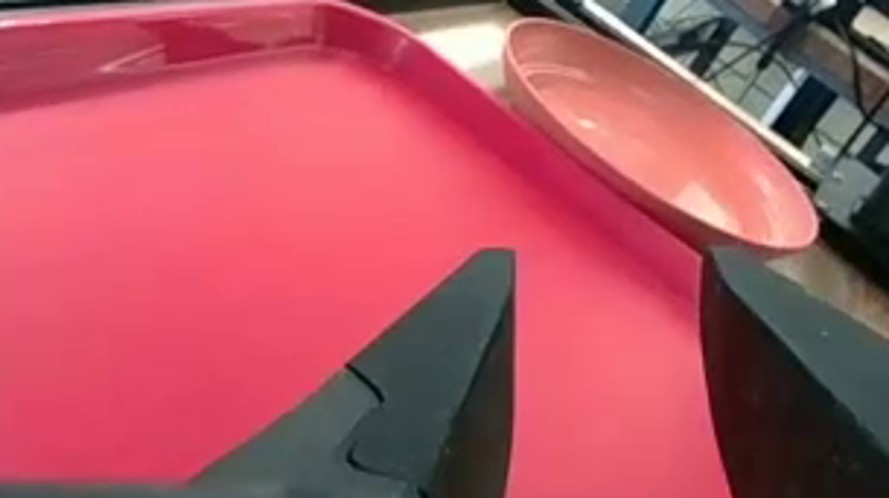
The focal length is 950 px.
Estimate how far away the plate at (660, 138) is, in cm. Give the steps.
Actual size ≈ 24.6 cm
Opposite edges: (513, 25), (803, 245)
Apparent size = √((803 - 513)² + (245 - 25)²) = 364 px
Depth = focal length × actual size / apparent size = 950 × 24.6 / 364 = 64.2 cm
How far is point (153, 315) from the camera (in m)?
0.302
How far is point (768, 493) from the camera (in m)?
0.085
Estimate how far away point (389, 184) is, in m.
0.450
